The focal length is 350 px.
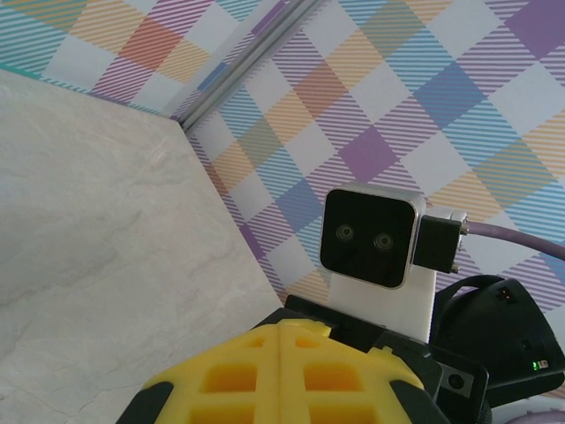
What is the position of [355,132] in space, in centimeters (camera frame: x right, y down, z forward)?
(15.7, -16.2, 70.0)

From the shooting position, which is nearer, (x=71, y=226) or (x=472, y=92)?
(x=71, y=226)

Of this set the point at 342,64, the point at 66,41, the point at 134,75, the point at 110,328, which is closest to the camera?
the point at 110,328

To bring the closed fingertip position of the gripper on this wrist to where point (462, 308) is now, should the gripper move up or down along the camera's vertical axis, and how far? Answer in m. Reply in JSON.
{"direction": "down", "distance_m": 0.024}

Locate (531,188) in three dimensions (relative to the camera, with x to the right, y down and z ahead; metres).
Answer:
(0.428, -0.041, 0.576)

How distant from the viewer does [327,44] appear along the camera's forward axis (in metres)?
0.719

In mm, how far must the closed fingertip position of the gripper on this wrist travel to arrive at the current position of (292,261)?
679

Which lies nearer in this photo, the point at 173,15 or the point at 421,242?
the point at 421,242

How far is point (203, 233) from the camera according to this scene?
0.632m

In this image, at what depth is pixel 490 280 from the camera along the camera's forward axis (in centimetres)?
22.3

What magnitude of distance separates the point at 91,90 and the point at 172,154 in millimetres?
181

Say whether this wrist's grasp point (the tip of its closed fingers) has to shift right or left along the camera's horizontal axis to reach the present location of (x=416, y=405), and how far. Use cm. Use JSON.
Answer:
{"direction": "right", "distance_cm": 2.2}

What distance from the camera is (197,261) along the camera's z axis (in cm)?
57.2

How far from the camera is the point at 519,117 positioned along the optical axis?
1.902 feet

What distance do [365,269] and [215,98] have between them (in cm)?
75.0

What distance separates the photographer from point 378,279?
150mm

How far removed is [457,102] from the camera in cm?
61.9

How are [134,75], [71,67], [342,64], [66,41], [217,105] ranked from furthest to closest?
[217,105] > [342,64] > [134,75] > [71,67] > [66,41]

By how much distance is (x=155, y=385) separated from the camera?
0.062 metres

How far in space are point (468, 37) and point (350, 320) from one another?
65.3cm

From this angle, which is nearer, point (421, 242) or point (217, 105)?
point (421, 242)

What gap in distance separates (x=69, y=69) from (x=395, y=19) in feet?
1.948

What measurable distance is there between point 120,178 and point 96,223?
0.111 meters

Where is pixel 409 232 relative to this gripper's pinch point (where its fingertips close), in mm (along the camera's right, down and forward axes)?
(53, -27, 49)

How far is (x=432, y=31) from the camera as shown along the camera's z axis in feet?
2.076

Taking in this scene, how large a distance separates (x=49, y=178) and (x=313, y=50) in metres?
0.558

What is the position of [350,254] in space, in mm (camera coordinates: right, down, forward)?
(33, 19, 155)
